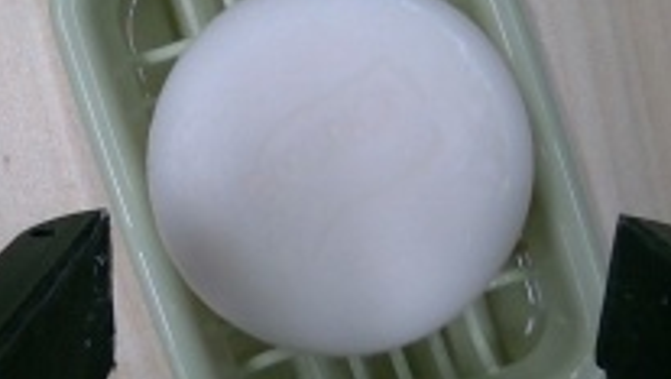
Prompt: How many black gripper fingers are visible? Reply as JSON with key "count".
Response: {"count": 2}

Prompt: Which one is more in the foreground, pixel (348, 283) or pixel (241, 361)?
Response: Pixel (348, 283) is nearer.

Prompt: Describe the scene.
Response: A round white bar of soap rests in a pale green slatted dish on a light wood-look surface. The dish is tilted in the view and runs past the edges of the photo. Dark gripper fingers show at the left and right edges.

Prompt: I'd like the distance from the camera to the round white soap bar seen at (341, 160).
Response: Somewhere near 11.1 centimeters.

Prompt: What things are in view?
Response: Soap bar, slatted dish, wooden surface, gripper fingers

